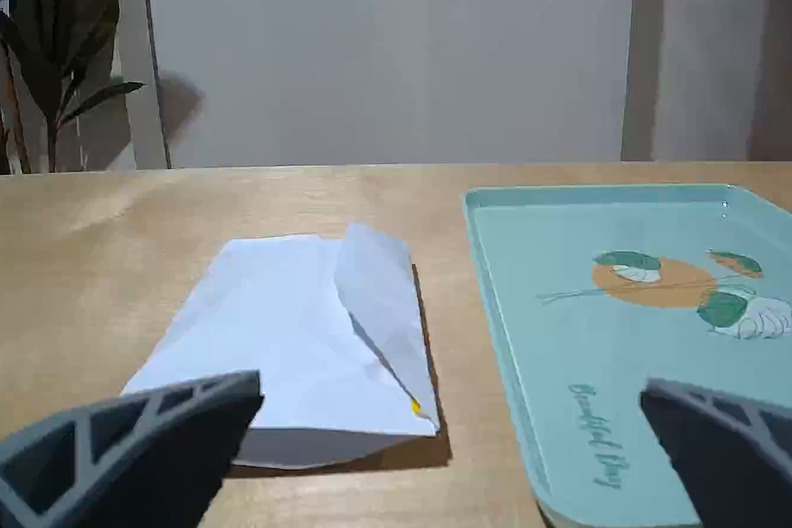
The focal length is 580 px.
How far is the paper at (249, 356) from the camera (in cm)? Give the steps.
Physical size ≈ 12.1 cm
Endpoints: (133, 377), (421, 327)
Size in the image = √((421 − 133)² + (377 − 327)²) = 292 px
Distance from the camera = focal length × physical size / size in the image = 580 × 12.1 / 292 = 24.0 cm
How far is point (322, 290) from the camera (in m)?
0.263
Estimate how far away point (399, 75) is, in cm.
162.0
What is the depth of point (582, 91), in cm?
147.5
